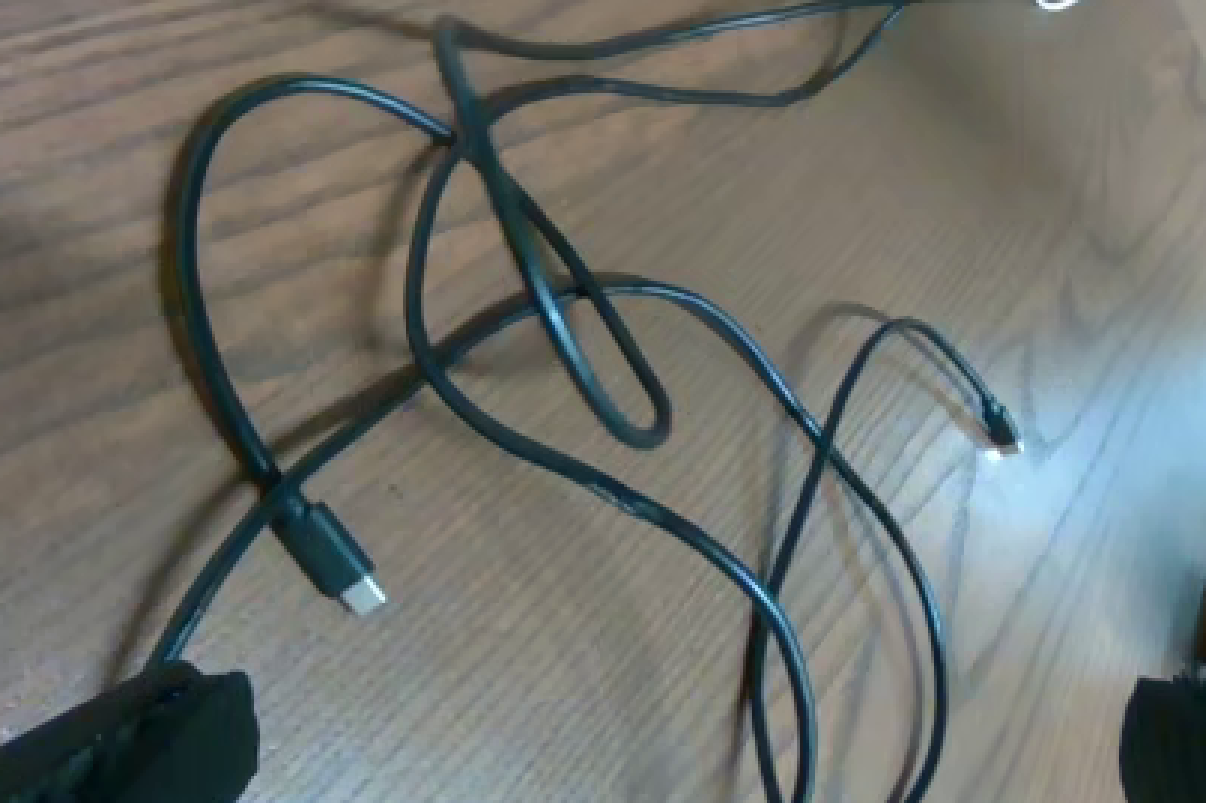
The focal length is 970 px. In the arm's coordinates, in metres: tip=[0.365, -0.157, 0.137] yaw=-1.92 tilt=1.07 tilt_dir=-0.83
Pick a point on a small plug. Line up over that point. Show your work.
Small plug: at (320, 544)
Going straight down, the gripper lands at: (227, 768)
Gap right in the picture ≈ 0.009 m
Gap up in the picture ≈ 0.047 m
Picture right, in the arm's axes = (cos(yaw), sin(yaw)) = (cos(-1.92), sin(-1.92)) = (-0.342, -0.940)
Picture up, in the arm's axes = (-sin(yaw), cos(yaw)) = (0.940, -0.342)
Move = gap right × picture right + gap up × picture up = 0.009 × (-0.342, -0.940) + 0.047 × (0.940, -0.342) = (0.041, -0.025) m
Goal = tip + move = (0.365, -0.157) + (0.041, -0.025) = (0.406, -0.182) m
Length of the move = √(0.041² + (-0.025)²) = 0.048 m
Lined up before the move (within 0.02 m)? 0.048 ≥ 0.02, so no
